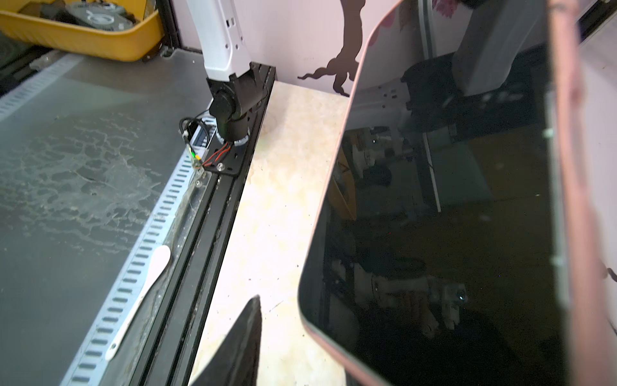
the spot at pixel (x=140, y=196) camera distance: 37 cm.
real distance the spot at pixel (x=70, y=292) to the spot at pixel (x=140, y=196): 15 cm.
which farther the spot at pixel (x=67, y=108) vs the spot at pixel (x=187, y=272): The spot at pixel (x=67, y=108).
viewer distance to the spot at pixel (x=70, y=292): 28 cm.
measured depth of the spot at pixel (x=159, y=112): 48 cm.
